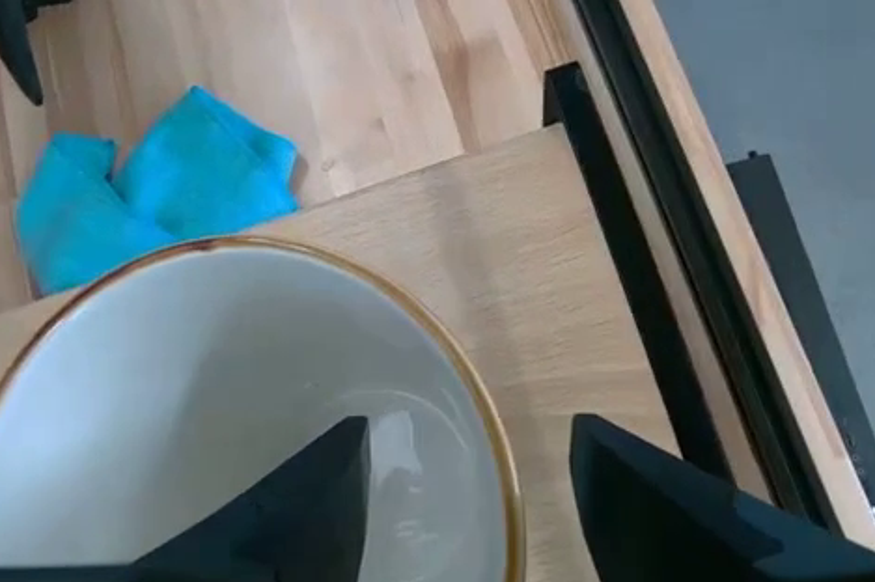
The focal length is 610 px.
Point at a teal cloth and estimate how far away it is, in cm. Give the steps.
Position in the image: (198, 185)
Edges: (17, 226), (281, 137)
Span in the image = √((281 − 17)² + (226 − 137)²) = 279 px
Physical span ≈ 18.9 cm
Distance = focal length × physical span / span in the image = 610 × 18.9 / 279 = 41.3 cm
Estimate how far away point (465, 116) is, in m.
0.38
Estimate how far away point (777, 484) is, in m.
0.32
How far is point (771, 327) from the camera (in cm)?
32.4
